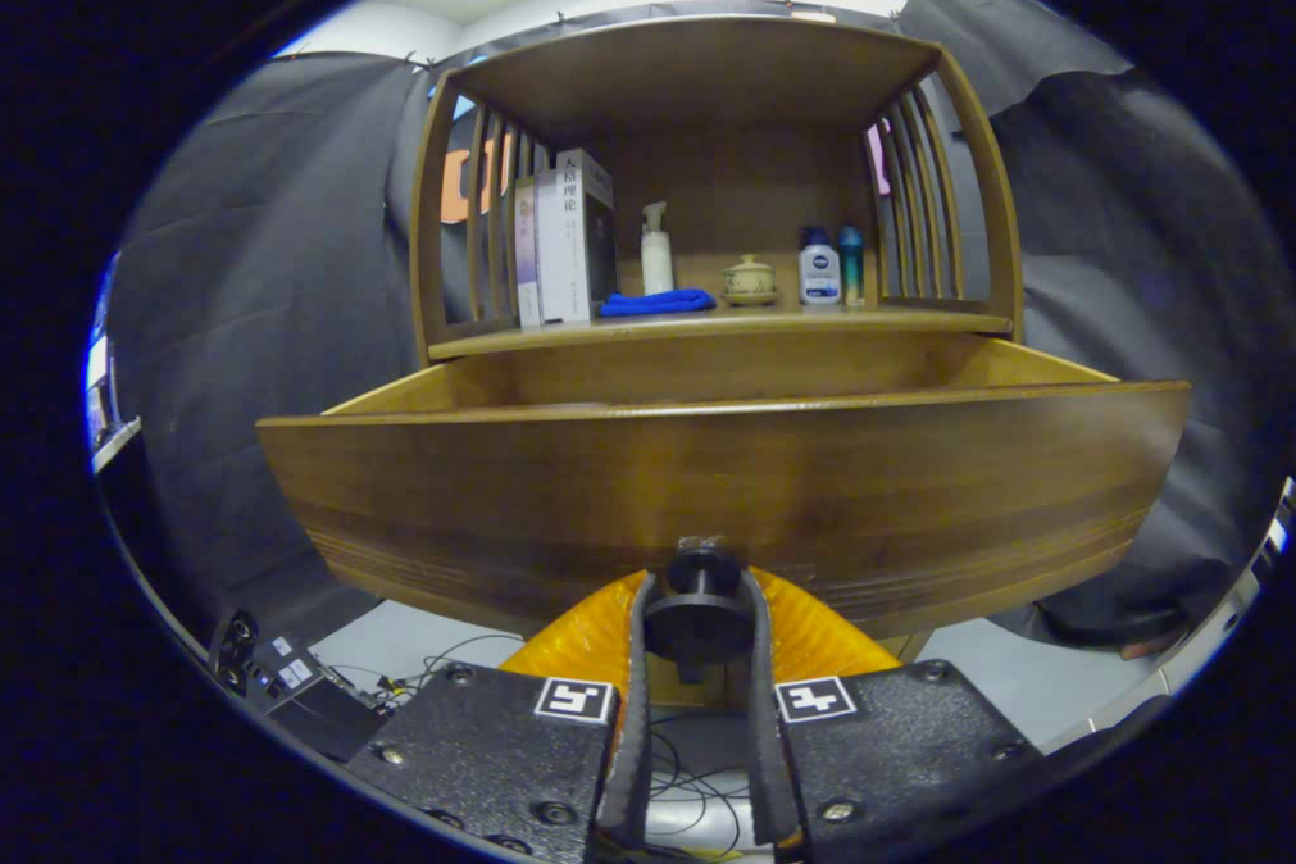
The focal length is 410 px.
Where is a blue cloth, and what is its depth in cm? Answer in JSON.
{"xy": [678, 301], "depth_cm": 48.1}
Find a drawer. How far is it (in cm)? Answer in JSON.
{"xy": [924, 468], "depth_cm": 13.9}
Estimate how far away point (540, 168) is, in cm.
51.0
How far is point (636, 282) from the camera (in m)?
0.61
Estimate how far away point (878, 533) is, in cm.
14.6
